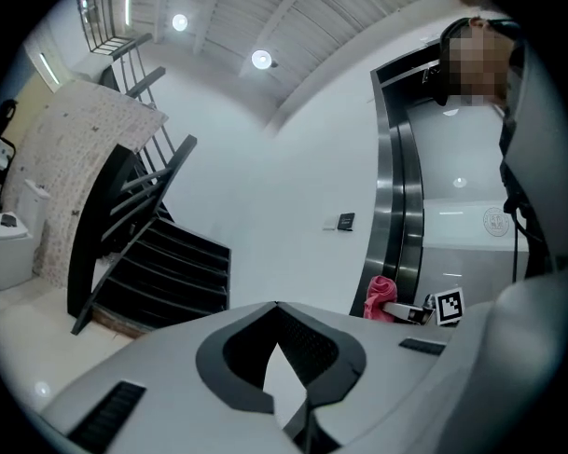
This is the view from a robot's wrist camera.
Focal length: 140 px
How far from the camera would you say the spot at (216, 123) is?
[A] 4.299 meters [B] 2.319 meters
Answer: B
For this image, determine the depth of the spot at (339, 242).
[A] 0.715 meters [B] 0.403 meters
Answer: A
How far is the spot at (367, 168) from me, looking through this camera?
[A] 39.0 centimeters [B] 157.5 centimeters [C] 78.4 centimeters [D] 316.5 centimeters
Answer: C
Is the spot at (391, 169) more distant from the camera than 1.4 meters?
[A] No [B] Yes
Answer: A
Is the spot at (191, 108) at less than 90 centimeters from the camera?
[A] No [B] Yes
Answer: A
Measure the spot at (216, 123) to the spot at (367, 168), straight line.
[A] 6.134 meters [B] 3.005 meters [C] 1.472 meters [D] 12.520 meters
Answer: B
